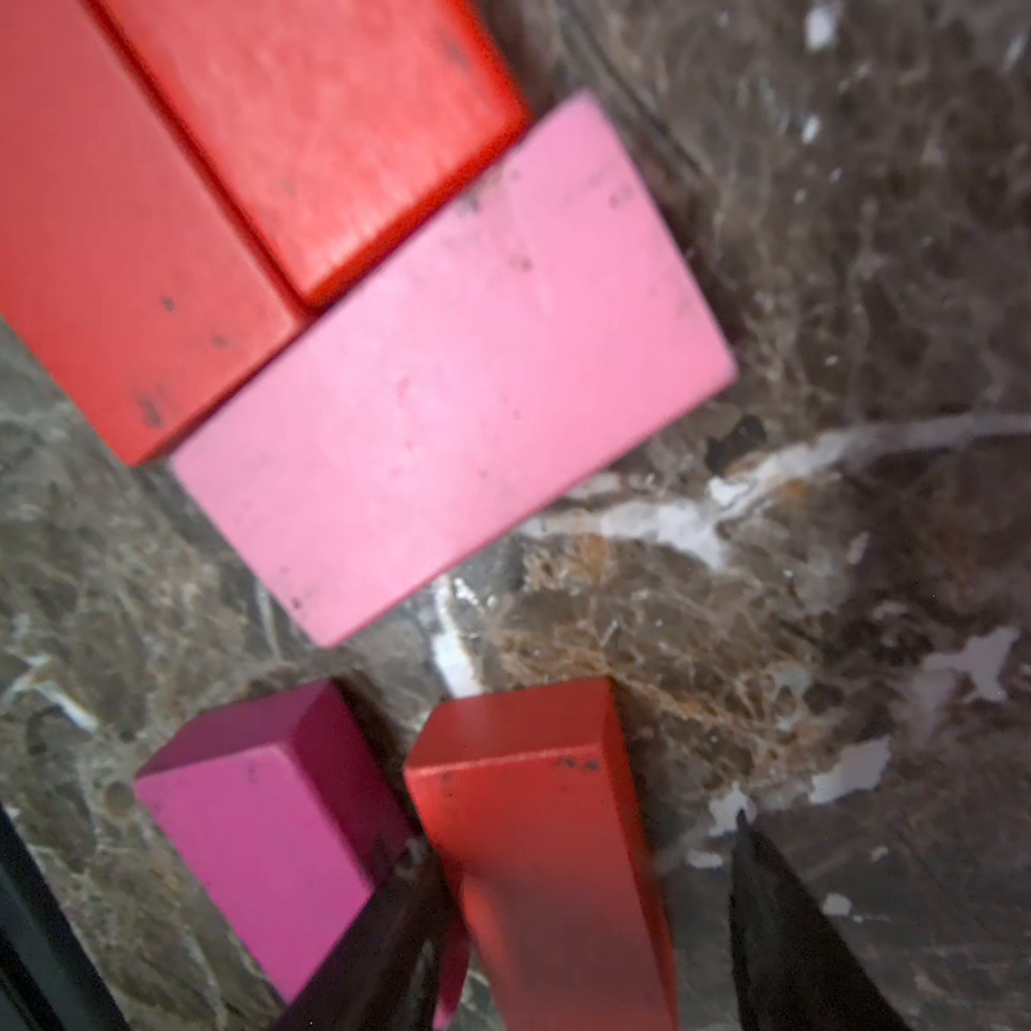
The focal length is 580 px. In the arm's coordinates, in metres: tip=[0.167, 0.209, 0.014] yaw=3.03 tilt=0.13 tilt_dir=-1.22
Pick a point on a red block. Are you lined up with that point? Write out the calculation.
Red block: at (541, 875)
Where the gripper would land: (586, 859)
Gap right in the picture: about -0.007 m
Gap up in the picture: about 0.005 m (measured in the arm's xy plane; from this camera angle, the point appears below the landing spot)
Picture right, in the arm's axes = (cos(yaw), sin(yaw)) = (cos(3.03), sin(3.03)) = (-0.994, 0.111)
Picture up, in the arm's axes = (-sin(yaw), cos(yaw)) = (-0.111, -0.994)
Move = gap right * picture right + gap up * picture up = -0.007 * (-0.994, 0.111) + 0.005 * (-0.111, -0.994) = (0.006, -0.006) m
New position = tip + move = (0.167, 0.209) + (0.006, -0.006) = (0.173, 0.203) m
Length of the move = sqrt(0.006^2 + (-0.006)^2) = 0.008 m
Lined up (within 0.02 m)? 0.008 < 0.02, so yes
